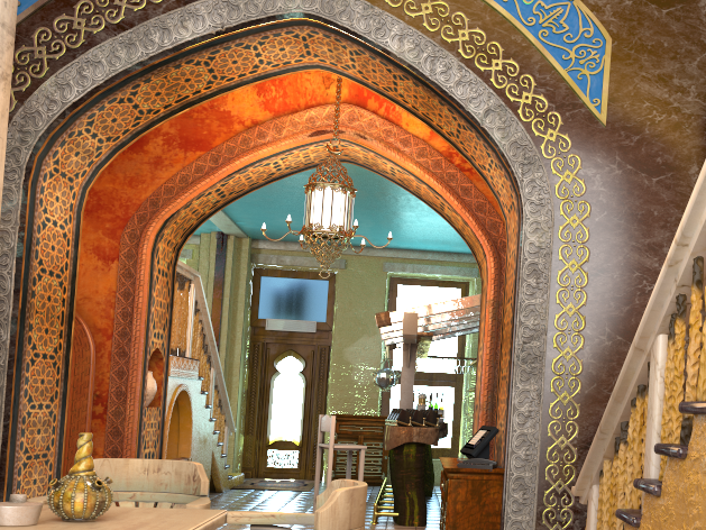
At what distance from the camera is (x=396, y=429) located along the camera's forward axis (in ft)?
38.1

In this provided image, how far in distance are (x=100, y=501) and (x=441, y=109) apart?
4931 mm

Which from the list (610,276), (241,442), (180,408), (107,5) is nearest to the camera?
(610,276)

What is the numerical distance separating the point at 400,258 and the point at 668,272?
1419 cm

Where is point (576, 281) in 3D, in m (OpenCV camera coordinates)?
(1.71, 0.11, 7.31)

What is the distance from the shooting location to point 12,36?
19.0ft

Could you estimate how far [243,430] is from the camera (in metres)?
18.4

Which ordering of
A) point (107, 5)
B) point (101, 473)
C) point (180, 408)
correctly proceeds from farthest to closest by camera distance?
1. point (180, 408)
2. point (107, 5)
3. point (101, 473)

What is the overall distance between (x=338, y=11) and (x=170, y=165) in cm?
386

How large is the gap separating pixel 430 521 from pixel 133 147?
570 cm

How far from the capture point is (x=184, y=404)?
42.3ft

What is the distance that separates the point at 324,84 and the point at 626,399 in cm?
637

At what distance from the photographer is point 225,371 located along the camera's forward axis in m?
17.9

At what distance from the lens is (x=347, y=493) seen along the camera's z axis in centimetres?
371

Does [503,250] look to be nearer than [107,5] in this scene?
No

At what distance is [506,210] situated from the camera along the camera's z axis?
27.1 ft

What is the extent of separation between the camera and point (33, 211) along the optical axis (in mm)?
7746

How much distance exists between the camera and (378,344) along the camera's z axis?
18308 millimetres

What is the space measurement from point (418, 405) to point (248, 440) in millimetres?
4620

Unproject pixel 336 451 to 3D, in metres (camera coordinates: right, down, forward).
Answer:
(-0.28, 3.38, 17.50)

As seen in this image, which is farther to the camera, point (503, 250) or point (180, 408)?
point (180, 408)

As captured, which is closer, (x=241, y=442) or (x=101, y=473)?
(x=101, y=473)

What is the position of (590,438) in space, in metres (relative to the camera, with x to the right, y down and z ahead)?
(1.82, 1.32, 7.13)
